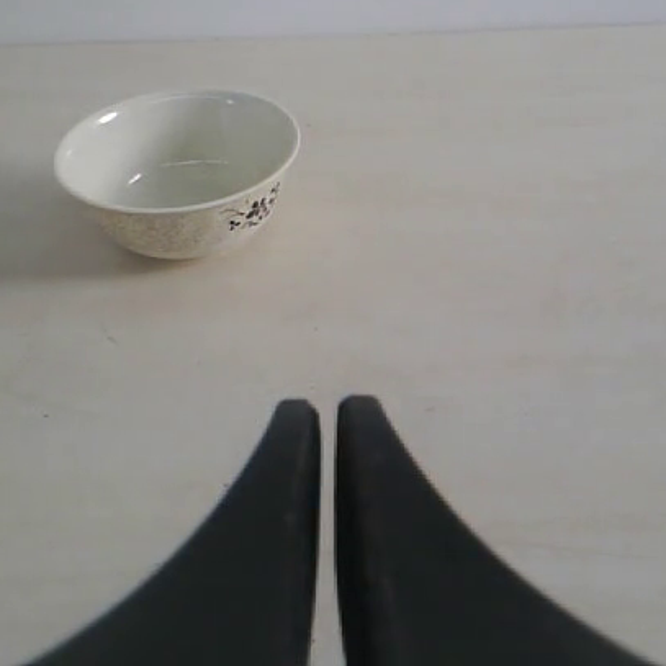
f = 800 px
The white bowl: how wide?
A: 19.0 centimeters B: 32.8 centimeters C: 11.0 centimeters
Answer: C
